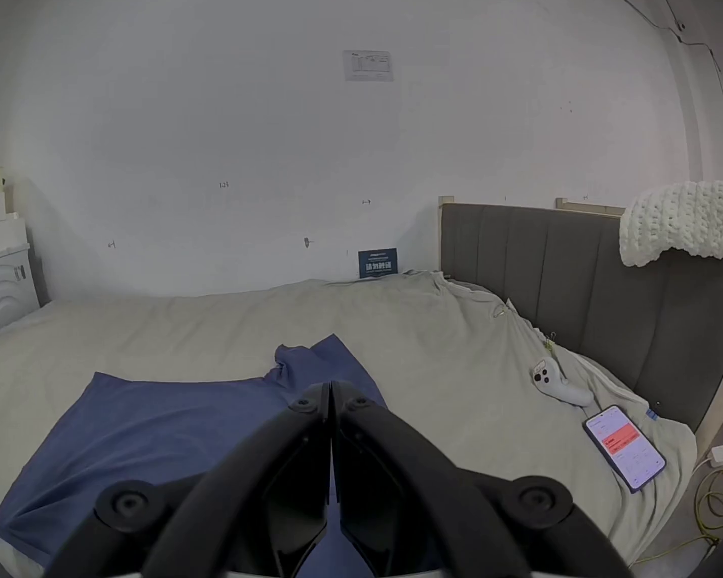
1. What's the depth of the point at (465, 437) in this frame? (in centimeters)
approximately 38.9 cm
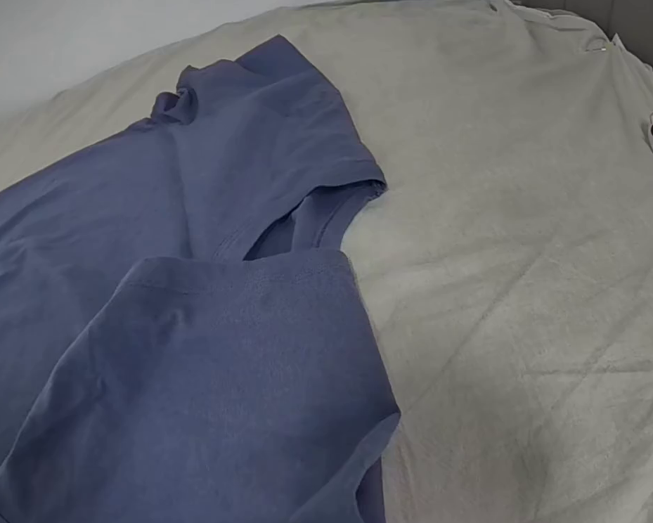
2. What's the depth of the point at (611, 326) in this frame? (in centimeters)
approximately 17.8 cm
